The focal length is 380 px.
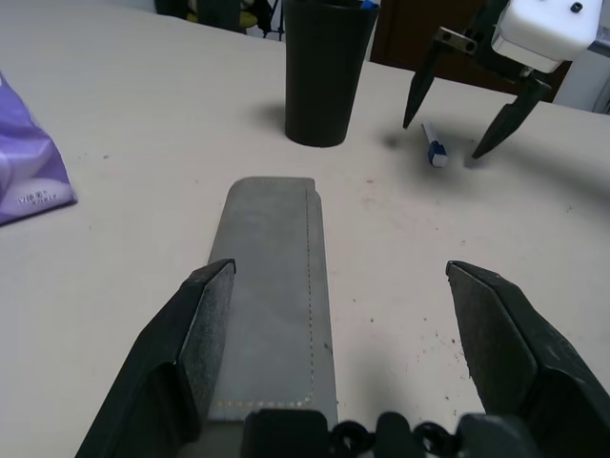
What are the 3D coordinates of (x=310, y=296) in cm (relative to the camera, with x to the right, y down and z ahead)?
(0.2, 2.8, 15.8)

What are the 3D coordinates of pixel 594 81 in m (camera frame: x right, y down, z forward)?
(1.315, -0.677, 1.693)

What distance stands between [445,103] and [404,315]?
1.291 feet

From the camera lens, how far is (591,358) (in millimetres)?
178

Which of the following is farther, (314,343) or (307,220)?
(307,220)

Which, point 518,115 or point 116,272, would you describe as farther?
point 518,115

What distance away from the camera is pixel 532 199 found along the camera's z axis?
11.88 inches

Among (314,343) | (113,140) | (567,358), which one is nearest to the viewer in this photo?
(567,358)

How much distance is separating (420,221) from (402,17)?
2016 mm

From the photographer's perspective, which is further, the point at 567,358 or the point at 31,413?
the point at 31,413

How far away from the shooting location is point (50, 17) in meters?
0.700

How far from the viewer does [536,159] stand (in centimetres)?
37.0

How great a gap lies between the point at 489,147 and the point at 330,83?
140mm

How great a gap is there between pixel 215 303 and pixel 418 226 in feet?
0.609

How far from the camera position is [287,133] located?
0.352 meters

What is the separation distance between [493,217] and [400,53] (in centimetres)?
198.8

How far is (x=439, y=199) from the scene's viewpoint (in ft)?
0.941

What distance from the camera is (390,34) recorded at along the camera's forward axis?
197.6 centimetres

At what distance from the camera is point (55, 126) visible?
0.330 meters

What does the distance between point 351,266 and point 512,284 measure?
0.410ft

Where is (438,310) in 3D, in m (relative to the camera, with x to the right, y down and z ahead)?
(0.070, 0.042, 0.195)

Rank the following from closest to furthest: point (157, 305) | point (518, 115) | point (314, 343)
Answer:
point (314, 343)
point (157, 305)
point (518, 115)

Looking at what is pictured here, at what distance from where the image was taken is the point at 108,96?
399 mm
